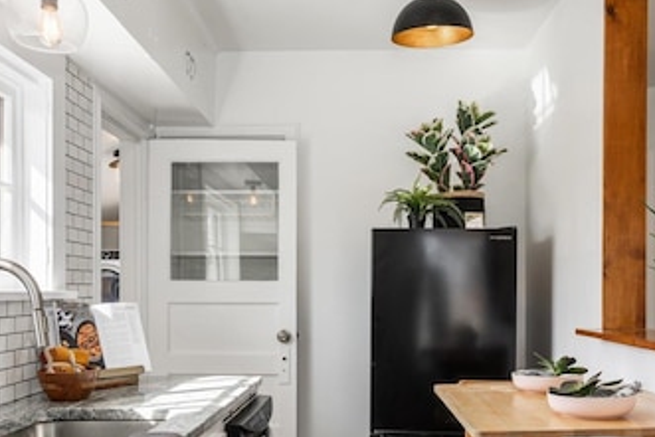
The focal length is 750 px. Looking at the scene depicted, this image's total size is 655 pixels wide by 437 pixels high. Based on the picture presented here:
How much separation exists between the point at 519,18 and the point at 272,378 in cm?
213

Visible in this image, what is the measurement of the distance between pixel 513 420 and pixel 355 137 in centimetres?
241

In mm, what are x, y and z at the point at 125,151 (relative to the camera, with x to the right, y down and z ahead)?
(-1042, -339, 3974)

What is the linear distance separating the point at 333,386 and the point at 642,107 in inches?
83.4

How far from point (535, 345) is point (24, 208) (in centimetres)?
247

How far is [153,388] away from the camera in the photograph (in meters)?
2.60

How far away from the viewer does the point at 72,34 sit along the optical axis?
1987 mm

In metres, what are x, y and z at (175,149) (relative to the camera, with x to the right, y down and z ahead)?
(-0.78, -0.35, 3.92)

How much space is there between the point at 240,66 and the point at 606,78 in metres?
2.10

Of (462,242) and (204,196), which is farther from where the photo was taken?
(204,196)

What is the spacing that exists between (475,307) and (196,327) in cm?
147

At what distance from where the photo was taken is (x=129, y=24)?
261cm

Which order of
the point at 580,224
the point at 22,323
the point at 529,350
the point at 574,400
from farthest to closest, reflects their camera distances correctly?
the point at 529,350
the point at 580,224
the point at 22,323
the point at 574,400

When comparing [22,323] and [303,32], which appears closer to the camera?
[22,323]

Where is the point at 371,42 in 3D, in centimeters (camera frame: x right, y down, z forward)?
(23, -90, 397)

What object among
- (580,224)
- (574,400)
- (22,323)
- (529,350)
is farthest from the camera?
(529,350)

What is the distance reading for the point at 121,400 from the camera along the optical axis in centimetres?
229

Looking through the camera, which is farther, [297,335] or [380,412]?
[297,335]

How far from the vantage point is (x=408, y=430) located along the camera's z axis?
3256 millimetres

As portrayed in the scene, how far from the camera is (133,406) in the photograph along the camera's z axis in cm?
219

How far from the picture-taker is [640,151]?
262 cm

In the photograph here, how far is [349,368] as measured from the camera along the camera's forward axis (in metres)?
3.95

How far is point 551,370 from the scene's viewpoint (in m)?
2.35
